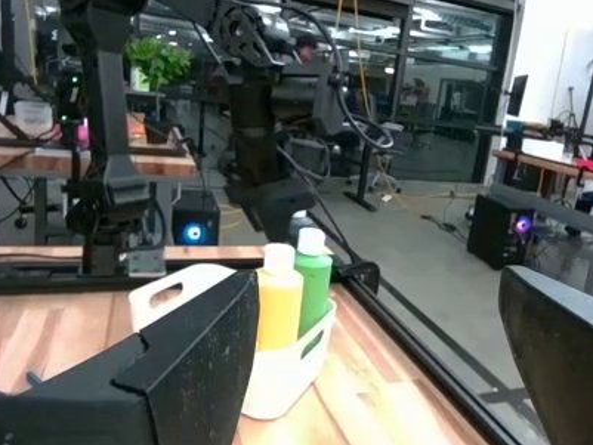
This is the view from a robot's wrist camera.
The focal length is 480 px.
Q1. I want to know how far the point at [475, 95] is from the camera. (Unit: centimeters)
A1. 545.2

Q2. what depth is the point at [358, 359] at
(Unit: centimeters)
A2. 59.1

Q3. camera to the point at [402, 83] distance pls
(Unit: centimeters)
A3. 530.2

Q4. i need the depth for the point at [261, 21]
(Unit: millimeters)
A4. 515

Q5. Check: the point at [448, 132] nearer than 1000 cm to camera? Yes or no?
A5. Yes

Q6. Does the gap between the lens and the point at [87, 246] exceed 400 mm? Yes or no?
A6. Yes

